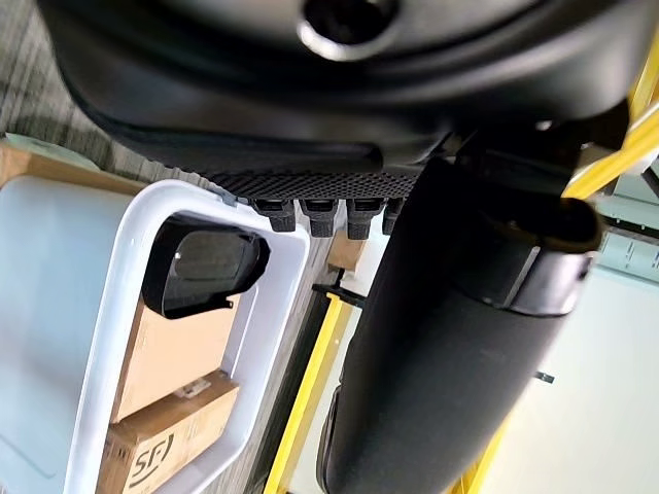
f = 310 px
How far back is the spot at <474, 429> relative to the spot at <426, 31>, as seen by the camera?
Options: 3.4 inches | 2.2 inches | 0.9 inches | 1.4 inches
0.9 inches
Distance from camera to the spot at <529, 68>: does it exceed 3 inches?
Options: Yes | No
No
How far away from the viewer does the spot at <358, 438> sit?
Options: 4.3 inches | 2.9 inches | 6.4 inches
2.9 inches
What's the depth to the spot at <92, 133>?
Options: 46.0 inches | 25.4 inches | 14.0 inches
25.4 inches
Between the spot at <358, 438> and the spot at <529, 68>, what's the distance?
Options: 3.1 inches | 4.5 inches
3.1 inches
If you stretched a string from the spot at <426, 31> straight to the spot at <92, 133>, how long would it be?
Options: 143.0 inches | 33.0 inches | 68.7 inches
33.0 inches
Checking: how far is the spot at <515, 311> from my camera right now?
Options: 3.2 inches | 2.1 inches | 5.0 inches | 7.7 inches
2.1 inches
Quick sanity check: the spot at <388, 354> more than 5 inches out from the camera?
Options: Yes | No
No
